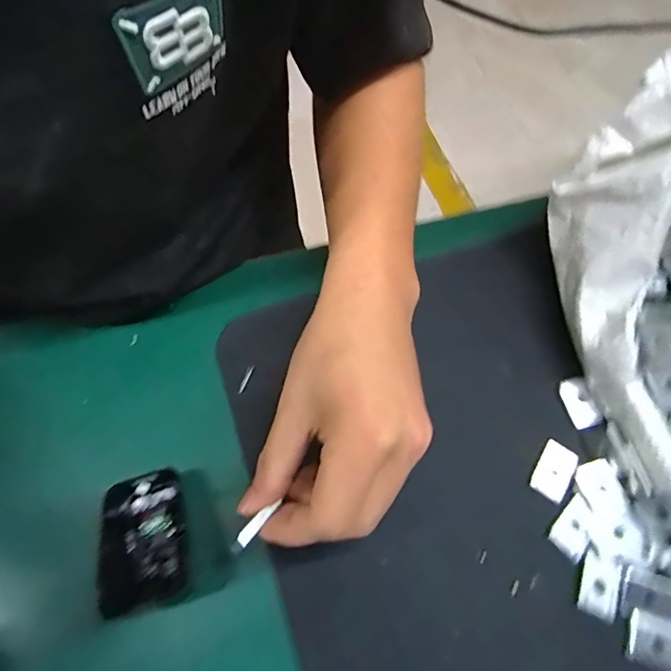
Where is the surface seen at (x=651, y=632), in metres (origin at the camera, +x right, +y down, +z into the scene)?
(0.165, 0.155, 0.234)

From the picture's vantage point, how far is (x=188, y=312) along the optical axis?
0.325 metres

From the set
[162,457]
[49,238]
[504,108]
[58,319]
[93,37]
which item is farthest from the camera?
[504,108]

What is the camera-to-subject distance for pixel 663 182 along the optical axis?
0.831 feet

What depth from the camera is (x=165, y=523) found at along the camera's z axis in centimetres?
25.3

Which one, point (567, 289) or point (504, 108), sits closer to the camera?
point (567, 289)

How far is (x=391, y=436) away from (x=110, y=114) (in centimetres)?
17.5

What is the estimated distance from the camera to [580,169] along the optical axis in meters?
0.289

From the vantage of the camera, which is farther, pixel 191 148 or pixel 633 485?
pixel 633 485

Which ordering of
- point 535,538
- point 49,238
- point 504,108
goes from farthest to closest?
point 504,108
point 535,538
point 49,238

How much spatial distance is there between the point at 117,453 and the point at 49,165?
7.60 inches

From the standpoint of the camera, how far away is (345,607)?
23.9 centimetres

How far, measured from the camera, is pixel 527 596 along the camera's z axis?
242mm

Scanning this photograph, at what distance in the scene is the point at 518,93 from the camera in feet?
5.408

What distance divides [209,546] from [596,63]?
1908 mm

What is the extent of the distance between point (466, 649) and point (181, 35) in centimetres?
31.3

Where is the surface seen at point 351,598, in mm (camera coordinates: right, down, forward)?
(8, 142, 242)

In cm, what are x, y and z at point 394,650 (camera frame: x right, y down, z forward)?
(3.1, 16.3, 23.1)

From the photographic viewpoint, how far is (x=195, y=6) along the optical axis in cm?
17.1

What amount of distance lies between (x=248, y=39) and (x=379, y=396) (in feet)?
0.590

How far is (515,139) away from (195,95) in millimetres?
1731

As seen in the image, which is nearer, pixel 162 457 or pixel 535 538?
pixel 535 538

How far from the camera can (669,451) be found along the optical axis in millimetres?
254
